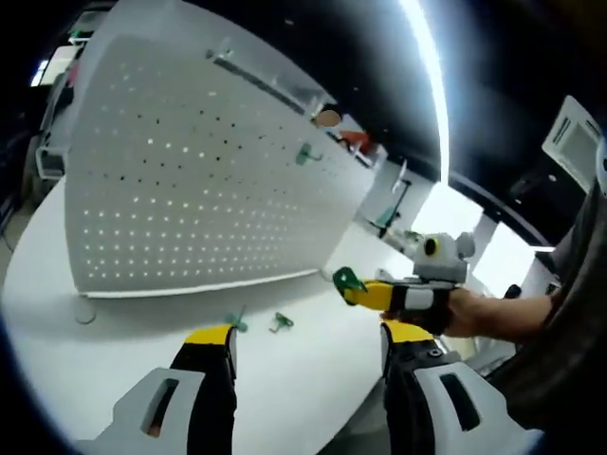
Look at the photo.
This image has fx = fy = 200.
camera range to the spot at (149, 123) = 154 millimetres
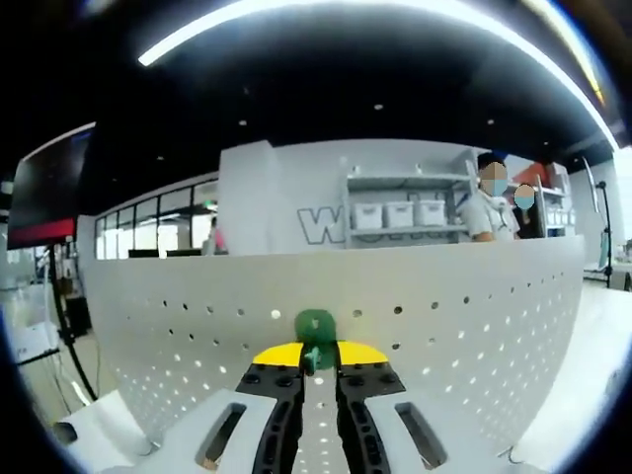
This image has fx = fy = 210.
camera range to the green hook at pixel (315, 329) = 119 millimetres
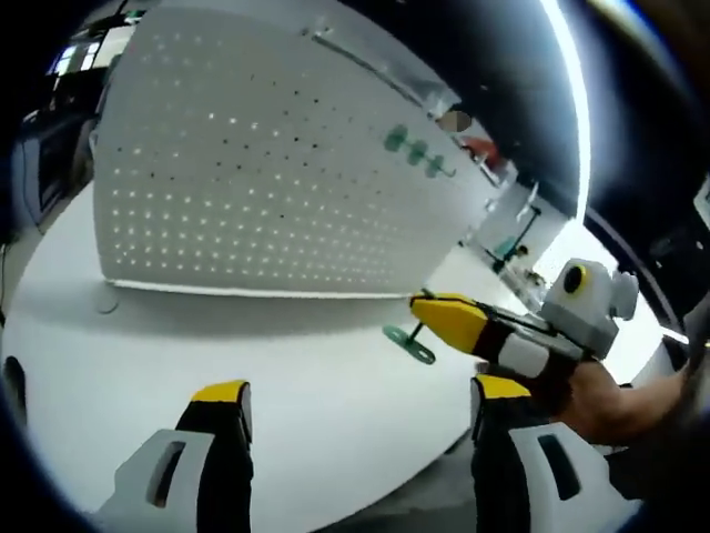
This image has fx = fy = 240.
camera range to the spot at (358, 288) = 498 millimetres
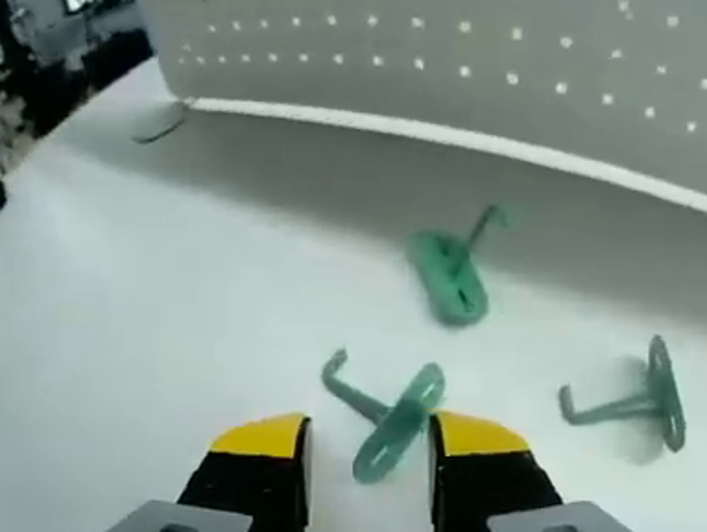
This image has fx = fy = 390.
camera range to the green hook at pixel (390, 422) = 124 millimetres
